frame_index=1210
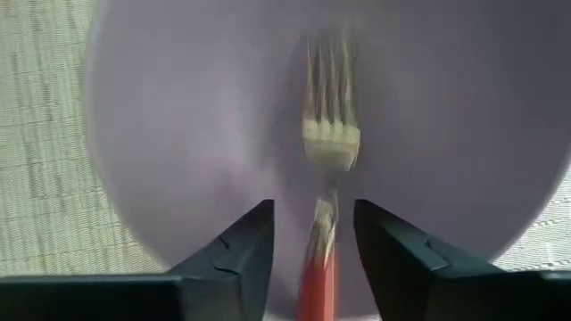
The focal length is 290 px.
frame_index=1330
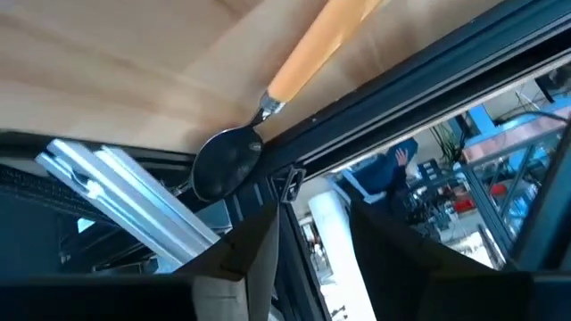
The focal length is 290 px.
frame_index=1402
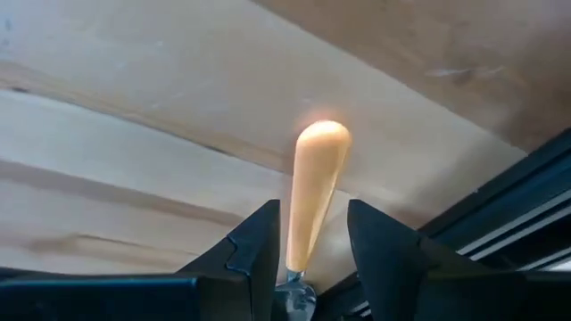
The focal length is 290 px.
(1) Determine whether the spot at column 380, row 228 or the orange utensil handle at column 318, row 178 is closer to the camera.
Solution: the spot at column 380, row 228
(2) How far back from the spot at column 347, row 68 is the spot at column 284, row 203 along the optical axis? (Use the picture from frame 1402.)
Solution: 54mm
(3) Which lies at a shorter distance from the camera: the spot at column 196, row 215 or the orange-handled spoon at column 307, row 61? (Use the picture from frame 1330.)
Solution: the orange-handled spoon at column 307, row 61
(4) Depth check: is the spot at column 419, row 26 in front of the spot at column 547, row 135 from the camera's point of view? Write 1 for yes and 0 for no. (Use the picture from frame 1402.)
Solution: 1
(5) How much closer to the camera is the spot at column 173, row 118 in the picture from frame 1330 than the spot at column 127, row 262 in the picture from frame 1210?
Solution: 31mm
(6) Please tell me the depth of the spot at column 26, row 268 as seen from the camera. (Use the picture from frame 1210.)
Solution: 180mm
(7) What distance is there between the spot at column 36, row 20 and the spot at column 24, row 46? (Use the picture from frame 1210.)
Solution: 19mm
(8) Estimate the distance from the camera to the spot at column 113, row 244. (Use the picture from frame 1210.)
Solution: 178mm
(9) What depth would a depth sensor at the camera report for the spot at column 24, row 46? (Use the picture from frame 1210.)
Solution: 184mm
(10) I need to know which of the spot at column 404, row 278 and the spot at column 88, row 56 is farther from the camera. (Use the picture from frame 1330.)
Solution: the spot at column 88, row 56
